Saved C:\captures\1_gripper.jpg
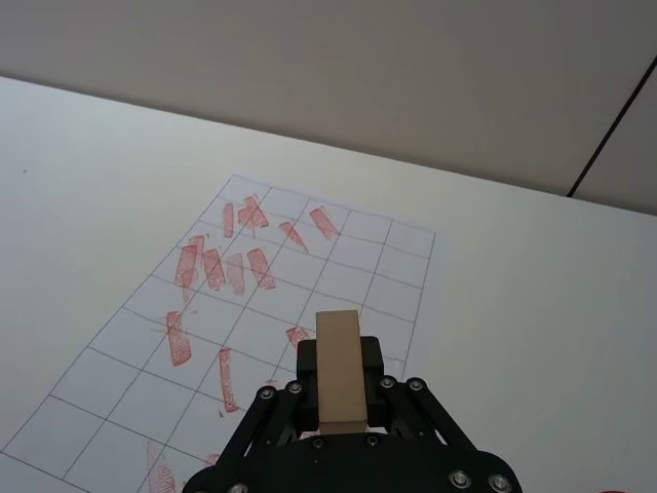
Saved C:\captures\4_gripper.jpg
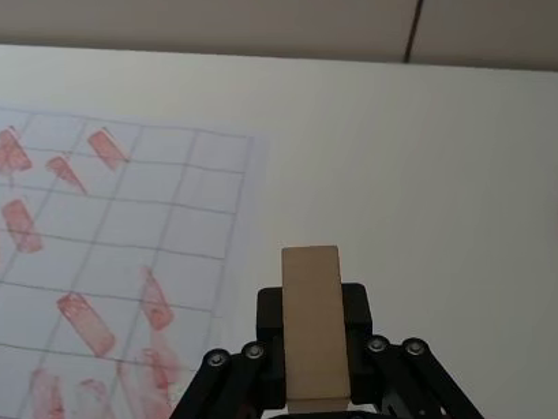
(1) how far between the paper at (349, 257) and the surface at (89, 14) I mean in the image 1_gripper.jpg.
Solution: Around 38 centimeters.
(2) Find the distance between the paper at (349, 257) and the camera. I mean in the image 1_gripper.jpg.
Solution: I'd say 33 centimeters.
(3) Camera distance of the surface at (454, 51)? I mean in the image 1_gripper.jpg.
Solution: I'd say 36 centimeters.
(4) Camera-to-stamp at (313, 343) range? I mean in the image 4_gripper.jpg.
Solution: 17 centimeters from the camera.
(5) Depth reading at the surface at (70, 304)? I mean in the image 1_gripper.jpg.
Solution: About 29 centimeters.
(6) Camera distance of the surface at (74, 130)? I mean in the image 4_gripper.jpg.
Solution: I'd estimate 39 centimeters.
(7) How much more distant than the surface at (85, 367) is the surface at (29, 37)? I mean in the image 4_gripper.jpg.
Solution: Around 14 centimeters, I think.
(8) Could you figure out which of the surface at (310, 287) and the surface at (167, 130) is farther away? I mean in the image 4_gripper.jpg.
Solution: The surface at (167, 130) is further away.
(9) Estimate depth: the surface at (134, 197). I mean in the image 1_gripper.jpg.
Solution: Maybe 36 centimeters.
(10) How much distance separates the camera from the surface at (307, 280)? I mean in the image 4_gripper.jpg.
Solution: Close to 18 centimeters.
